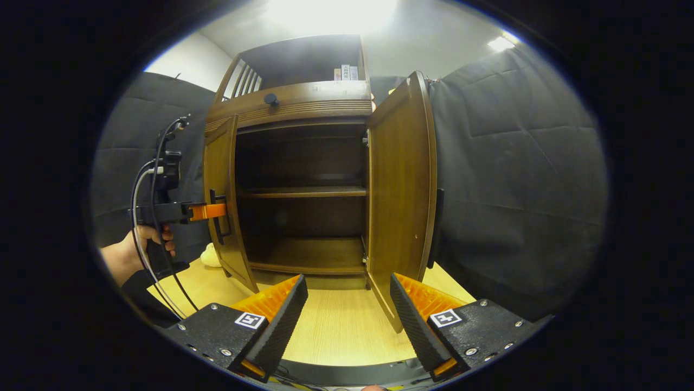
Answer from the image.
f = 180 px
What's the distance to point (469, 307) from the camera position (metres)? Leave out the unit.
0.060
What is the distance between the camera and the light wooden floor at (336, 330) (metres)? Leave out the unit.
0.318
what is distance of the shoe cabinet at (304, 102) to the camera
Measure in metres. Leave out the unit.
0.399
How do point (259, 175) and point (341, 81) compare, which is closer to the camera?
point (341, 81)
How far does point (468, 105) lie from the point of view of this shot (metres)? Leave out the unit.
0.672
